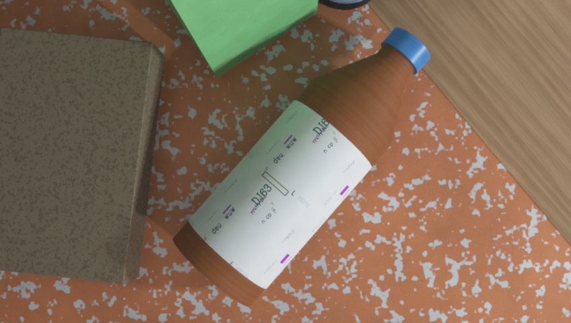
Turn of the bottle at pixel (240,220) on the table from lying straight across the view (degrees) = 49 degrees
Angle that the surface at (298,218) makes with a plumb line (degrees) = 55 degrees
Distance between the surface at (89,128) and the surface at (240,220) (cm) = 11.5 centimeters
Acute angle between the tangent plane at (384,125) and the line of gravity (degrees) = 41 degrees
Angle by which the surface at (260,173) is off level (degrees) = 29 degrees
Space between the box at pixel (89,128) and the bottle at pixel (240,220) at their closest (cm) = 2.6 centimeters
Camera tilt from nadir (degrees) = 4 degrees
